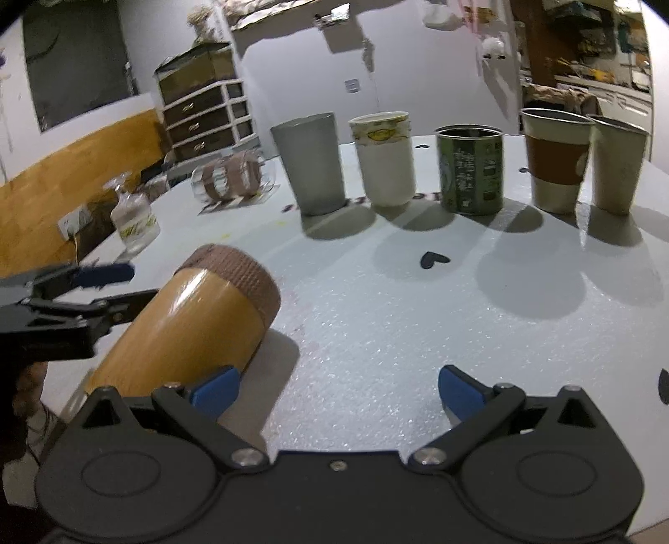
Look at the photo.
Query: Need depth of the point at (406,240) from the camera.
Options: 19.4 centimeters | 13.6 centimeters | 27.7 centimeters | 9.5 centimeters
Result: 27.7 centimeters
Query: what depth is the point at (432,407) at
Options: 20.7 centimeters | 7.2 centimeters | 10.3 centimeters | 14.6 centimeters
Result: 14.6 centimeters
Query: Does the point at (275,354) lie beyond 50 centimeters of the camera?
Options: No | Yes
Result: No
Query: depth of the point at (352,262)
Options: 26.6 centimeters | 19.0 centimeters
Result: 26.6 centimeters
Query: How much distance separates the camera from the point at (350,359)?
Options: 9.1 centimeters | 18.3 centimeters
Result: 18.3 centimeters
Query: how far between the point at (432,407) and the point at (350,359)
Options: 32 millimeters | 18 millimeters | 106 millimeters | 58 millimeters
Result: 58 millimeters
